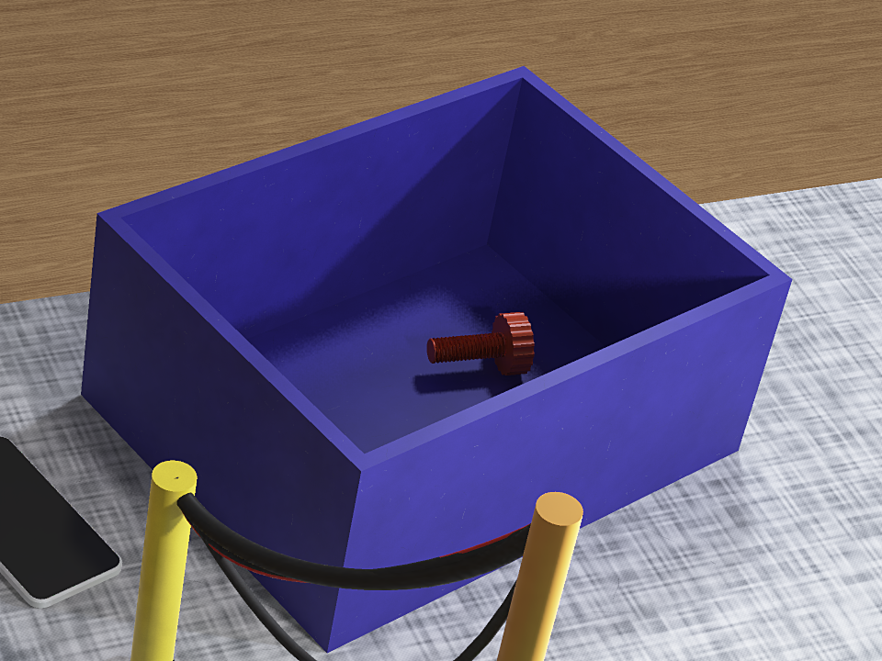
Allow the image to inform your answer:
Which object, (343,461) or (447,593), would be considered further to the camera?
(447,593)

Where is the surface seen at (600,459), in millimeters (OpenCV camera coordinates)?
(113, 92, 1805)

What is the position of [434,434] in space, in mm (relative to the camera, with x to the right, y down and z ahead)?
(-4, 68, 1644)

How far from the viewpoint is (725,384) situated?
186.2 centimetres

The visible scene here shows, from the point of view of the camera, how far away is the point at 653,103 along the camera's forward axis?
3.521 m

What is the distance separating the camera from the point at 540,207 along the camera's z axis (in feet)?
6.607

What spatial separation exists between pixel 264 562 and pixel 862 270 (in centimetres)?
86.3

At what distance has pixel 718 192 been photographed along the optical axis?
11.095 feet

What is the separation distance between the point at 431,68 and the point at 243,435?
1848 millimetres

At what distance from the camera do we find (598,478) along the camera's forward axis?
5.971ft

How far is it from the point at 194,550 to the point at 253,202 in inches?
10.35

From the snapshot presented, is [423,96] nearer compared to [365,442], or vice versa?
[365,442]

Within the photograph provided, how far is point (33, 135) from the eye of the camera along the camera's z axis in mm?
3240

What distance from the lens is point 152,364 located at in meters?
1.772

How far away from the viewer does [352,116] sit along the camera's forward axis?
3.383m

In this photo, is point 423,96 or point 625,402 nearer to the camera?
point 625,402

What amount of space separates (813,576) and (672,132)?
1688 mm
